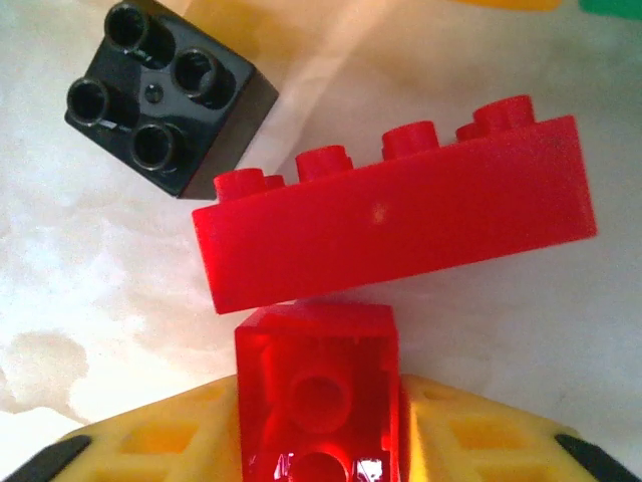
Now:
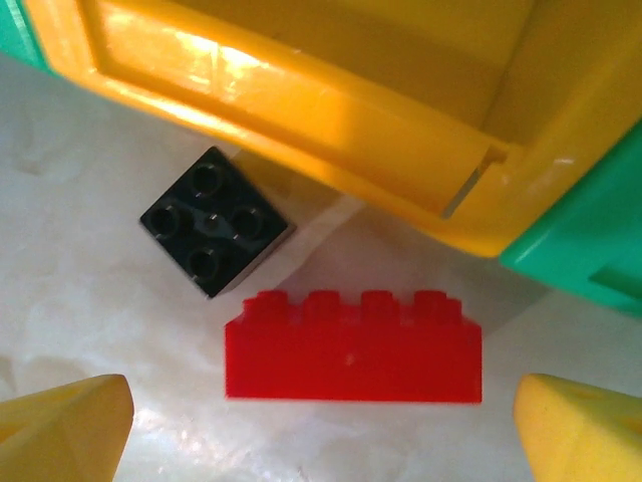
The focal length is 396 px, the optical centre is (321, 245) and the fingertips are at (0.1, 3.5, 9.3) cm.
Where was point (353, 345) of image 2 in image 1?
[380, 195]
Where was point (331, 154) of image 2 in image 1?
out of view
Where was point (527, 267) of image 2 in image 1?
out of view
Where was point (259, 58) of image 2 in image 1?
out of view
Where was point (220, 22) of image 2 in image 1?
out of view
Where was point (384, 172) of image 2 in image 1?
out of view
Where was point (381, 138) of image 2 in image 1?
out of view
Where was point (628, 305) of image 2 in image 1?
out of view
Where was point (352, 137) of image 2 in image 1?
out of view
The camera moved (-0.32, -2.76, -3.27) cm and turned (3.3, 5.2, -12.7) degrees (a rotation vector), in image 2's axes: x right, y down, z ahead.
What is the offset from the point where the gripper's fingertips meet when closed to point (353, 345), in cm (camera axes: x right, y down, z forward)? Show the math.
In image 1: (380, 195)
Lens distortion: small
Without the rotation = (380, 195) rotated by (-3.3, -5.2, 12.7) degrees = (351, 228)
Shift in y = 228 − 345 = -117 px
Pixels from centre = 228 − 245 = -17 px
Depth = (focal length × move down − pixels from centre × move ahead) ÷ shift = (396 × (-2.76) − (-17) × (-3.27)) ÷ (-117) = (-1092.96 − 55.59) ÷ (-117) = -1148.55 ÷ (-117) = 9.8 cm
Right of the camera = (x − centre x) × depth ÷ focal length = (353 − 321) × 9.8 ÷ 396 = 0.8 cm
Down from the camera = (y − centre y) × depth ÷ focal length = (345 − 245) × 9.8 ÷ 396 = 2.5 cm
Offset = (right, down, depth) − fingertips = (0.8, 2.5, 9.8) − (0.1, 3.5, 9.3) = (0.7, -1.0, 0.5) cm
Would closing now pinch that exact spot? maybe
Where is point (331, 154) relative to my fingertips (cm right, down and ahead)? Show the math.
In image 1: out of view, so can't triangulate
Depth ≈ 9.0 cm
Right of the camera = (x − centre x) × depth ÷ focal length = (331 − 321) × 9.0 ÷ 396 = 0.2 cm
Down from the camera = (y − centre y) × depth ÷ focal length = (154 − 245) × 9.0 ÷ 396 = -2.1 cm
Offset = (right, down, depth) − fingertips = (0.2, -2.1, 9.0) − (0.1, 3.5, 9.3) = (0.1, -5.6, -0.3) cm
Would closing now pinch that exact spot? no
